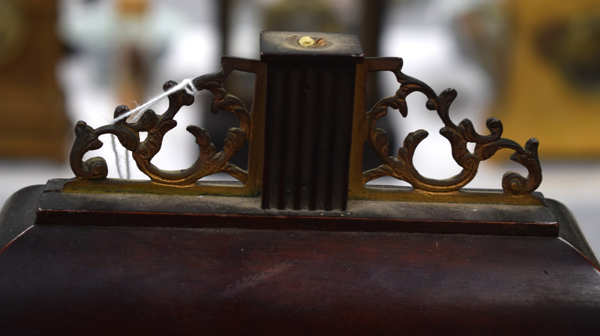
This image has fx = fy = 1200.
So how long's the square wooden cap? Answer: The overall length of the square wooden cap works out to 3.6 cm.
